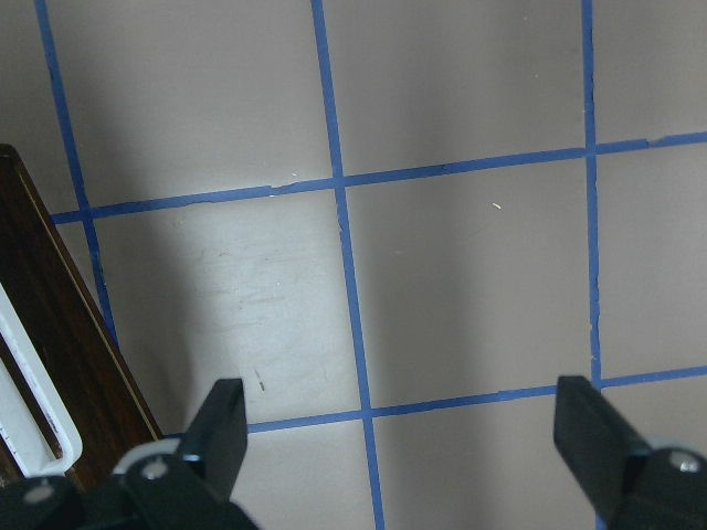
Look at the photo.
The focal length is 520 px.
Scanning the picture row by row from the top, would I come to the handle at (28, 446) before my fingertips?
no
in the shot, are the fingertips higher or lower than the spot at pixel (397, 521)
higher
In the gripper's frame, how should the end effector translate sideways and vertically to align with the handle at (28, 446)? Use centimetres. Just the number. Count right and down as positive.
-23.4, 11.7
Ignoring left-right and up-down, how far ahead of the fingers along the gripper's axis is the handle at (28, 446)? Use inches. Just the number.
6.0
